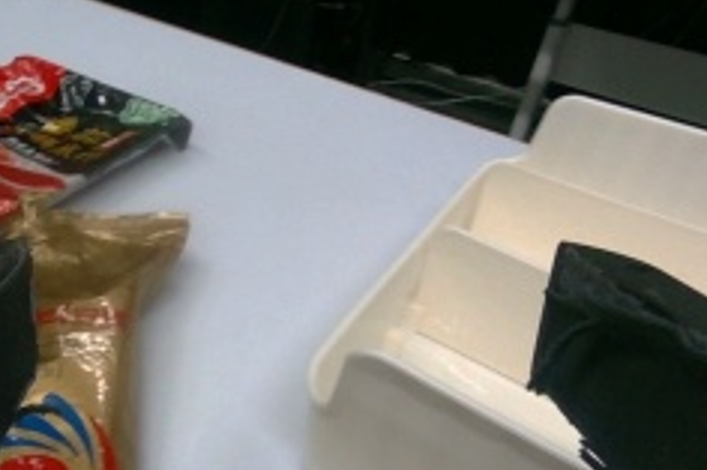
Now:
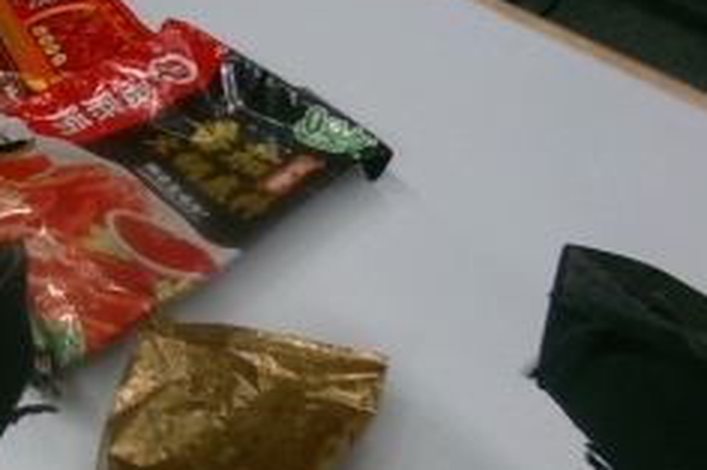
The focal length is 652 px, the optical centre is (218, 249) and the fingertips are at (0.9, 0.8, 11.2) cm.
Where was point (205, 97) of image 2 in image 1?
[50, 104]
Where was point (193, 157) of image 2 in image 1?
[44, 136]
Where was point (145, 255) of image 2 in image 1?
[10, 180]
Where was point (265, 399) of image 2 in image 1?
[105, 251]
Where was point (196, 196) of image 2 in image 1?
[47, 154]
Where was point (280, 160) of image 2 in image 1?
[110, 135]
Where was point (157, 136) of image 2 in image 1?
[15, 125]
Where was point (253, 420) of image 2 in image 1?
[97, 260]
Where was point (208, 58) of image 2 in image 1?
[51, 78]
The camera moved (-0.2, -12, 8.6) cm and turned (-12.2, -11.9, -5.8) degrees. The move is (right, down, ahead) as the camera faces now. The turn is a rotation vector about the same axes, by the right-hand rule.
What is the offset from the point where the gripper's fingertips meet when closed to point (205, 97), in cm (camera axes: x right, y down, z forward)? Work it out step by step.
In image 1: (50, 104)
Lens distortion: small
Corrected for the turn = (50, 104) rotated by (12.2, 11.9, 5.8) degrees = (205, -55)
Parallax in y = -55 − 97 = -152 px
Pixels from centre = -55 − 249 = -304 px
Depth = (focal length × move down − pixels from centre × move ahead) ÷ parallax = (652 × (-12) − (-304) × 8.6) ÷ (-152) = (-7824 − (-2614.4)) ÷ (-152) = -5209.6 ÷ (-152) = 34.3 cm
Right of the camera = (x − centre x) × depth ÷ focal length = (205 − 218) × 34.3 ÷ 652 = -0.7 cm
Down from the camera = (y − centre y) × depth ÷ focal length = (97 − 249) × 34.3 ÷ 652 = -8.0 cm
Offset = (right, down, depth) − fingertips = (-0.7, -8.0, 34.3) − (0.9, 0.8, 11.2) = (-1.6, -8.8, 23.1) cm
Would the fingertips close on that exact spot? no
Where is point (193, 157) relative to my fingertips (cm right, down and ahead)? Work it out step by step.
In image 1: (44, 136)
Lens distortion: small
Corrected for the turn = (44, 136) rotated by (12.2, 11.9, 5.8) degrees = (197, -20)
Parallax in y = -20 − 157 = -177 px
Pixels from centre = -20 − 249 = -269 px
Depth = (focal length × move down − pixels from centre × move ahead) ÷ parallax = (652 × (-12) − (-269) × 8.6) ÷ (-177) = (-7824 − (-2313.4)) ÷ (-177) = -5510.6 ÷ (-177) = 31.1 cm
Right of the camera = (x − centre x) × depth ÷ focal length = (193 − 218) × 31.1 ÷ 652 = -1.2 cm
Down from the camera = (y − centre y) × depth ÷ focal length = (157 − 249) × 31.1 ÷ 652 = -4.4 cm
Offset = (right, down, depth) − fingertips = (-1.2, -4.4, 31.1) − (0.9, 0.8, 11.2) = (-2.1, -5.2, 19.9) cm
Would the fingertips close on that exact spot? no
